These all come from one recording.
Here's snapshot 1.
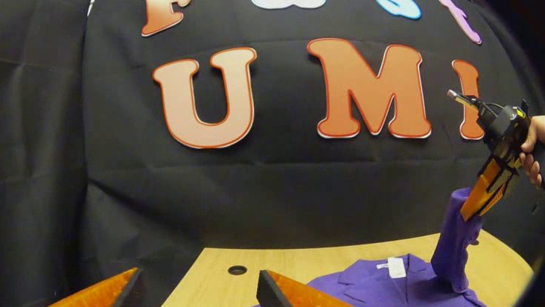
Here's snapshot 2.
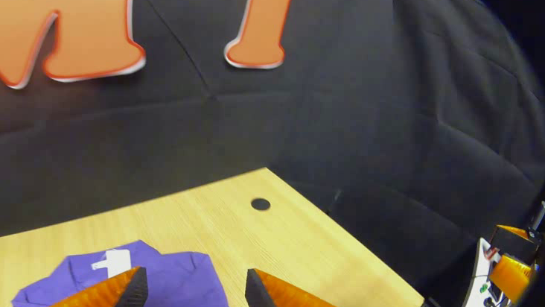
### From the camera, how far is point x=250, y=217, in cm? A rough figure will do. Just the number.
58

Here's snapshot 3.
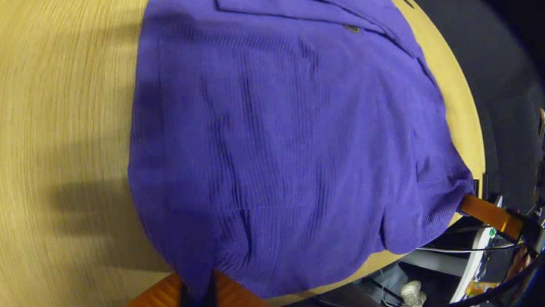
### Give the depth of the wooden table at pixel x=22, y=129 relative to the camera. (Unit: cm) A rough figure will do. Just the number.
11

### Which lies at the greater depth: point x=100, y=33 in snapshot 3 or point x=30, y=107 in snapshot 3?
point x=100, y=33 in snapshot 3

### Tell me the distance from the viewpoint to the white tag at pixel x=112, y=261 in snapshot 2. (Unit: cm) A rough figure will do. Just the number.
35

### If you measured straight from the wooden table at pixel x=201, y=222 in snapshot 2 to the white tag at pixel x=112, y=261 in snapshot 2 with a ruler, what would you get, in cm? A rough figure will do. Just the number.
23

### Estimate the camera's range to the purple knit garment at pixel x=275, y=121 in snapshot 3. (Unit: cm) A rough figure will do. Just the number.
19

